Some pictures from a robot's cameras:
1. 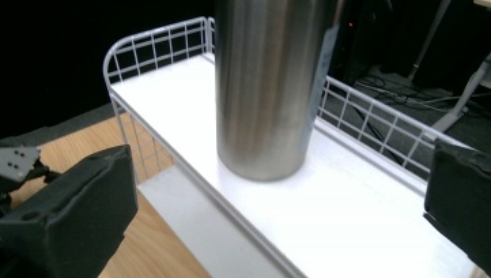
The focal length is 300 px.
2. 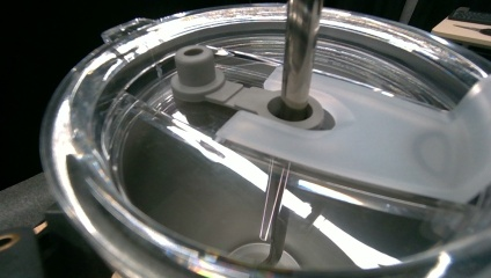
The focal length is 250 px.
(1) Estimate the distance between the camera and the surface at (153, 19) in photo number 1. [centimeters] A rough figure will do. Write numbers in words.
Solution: one hundred forty-four centimetres
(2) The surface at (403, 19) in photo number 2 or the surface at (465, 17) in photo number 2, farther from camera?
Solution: the surface at (403, 19) in photo number 2
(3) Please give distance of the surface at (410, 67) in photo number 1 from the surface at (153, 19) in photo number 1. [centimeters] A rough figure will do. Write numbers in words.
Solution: one hundred seventy-nine centimetres
